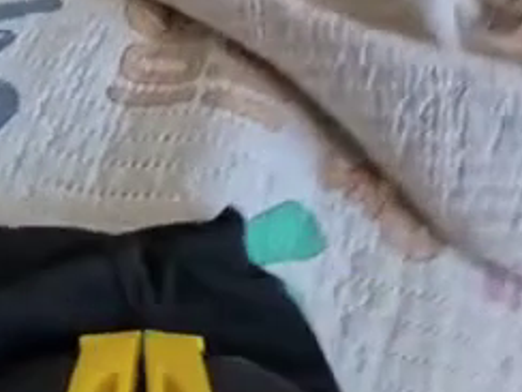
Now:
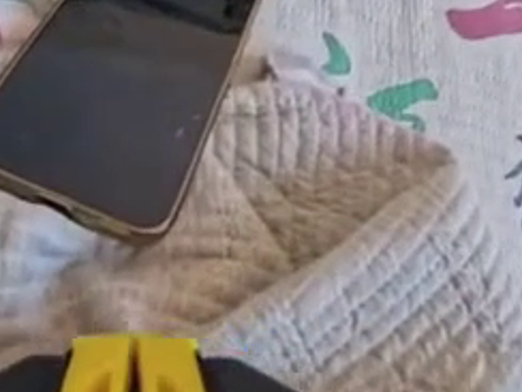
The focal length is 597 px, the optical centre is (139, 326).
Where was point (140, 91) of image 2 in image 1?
out of view
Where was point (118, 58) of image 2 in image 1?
out of view
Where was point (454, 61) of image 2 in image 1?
out of view
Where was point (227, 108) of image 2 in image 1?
out of view
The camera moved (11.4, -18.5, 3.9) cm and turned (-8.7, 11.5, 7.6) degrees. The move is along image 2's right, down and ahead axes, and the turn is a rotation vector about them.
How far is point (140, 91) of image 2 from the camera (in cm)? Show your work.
Match in image 1: out of view, so can't triangulate
Estimated depth ≈ 23.9 cm
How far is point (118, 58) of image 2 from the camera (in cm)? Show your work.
Match in image 1: out of view, so can't triangulate
Estimated depth ≈ 24.3 cm
